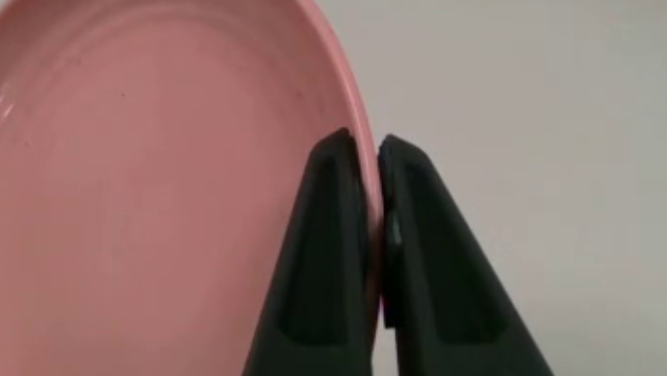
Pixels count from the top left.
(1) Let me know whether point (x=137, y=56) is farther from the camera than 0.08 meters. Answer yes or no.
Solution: Yes
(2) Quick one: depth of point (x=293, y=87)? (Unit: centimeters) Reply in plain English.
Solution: From where the picture was taken, point (x=293, y=87) is about 13.8 centimeters away.
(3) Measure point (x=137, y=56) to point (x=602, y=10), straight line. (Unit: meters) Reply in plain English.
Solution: In the real scene, point (x=137, y=56) and point (x=602, y=10) are separated by 0.498 meters, point to point.
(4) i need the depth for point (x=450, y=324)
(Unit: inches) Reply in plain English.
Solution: Point (x=450, y=324) appears at a camera distance of 3.3 inches.
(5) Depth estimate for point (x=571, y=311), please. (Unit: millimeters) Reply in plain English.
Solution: In this image, the depth of point (x=571, y=311) is roughly 352 millimeters.
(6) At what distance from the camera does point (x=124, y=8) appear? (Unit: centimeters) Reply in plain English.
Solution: Looking through the camera, point (x=124, y=8) is about 16.2 centimeters away.
